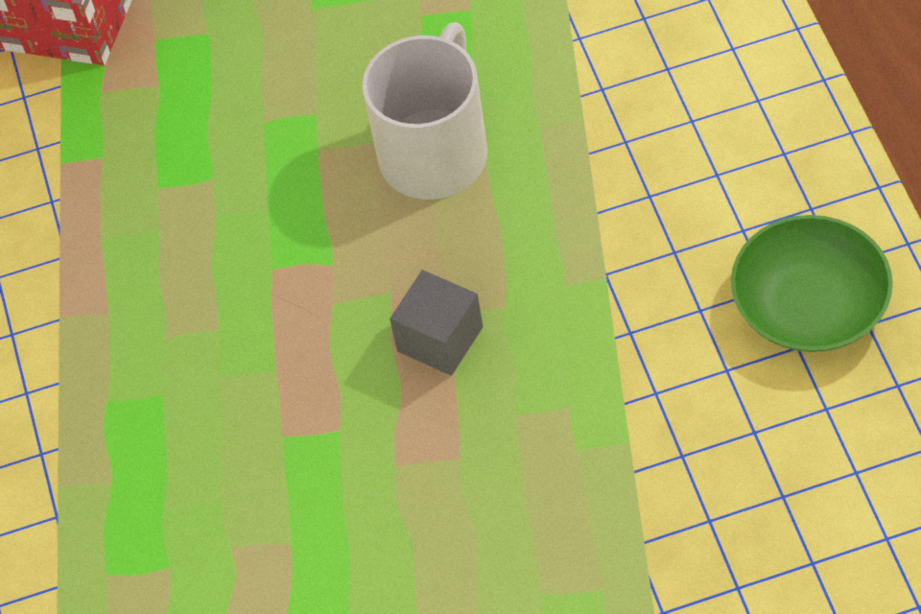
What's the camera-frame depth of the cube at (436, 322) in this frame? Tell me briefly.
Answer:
Looks like 1.60 metres.
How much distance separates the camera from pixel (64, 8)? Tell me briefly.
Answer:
Depth: 1.75 metres.
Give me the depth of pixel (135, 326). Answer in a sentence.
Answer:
The depth is 1.68 metres.
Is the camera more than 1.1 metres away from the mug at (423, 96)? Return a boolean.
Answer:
true
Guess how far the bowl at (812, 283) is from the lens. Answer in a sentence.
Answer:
It's roughly 1.64 metres from the lens.
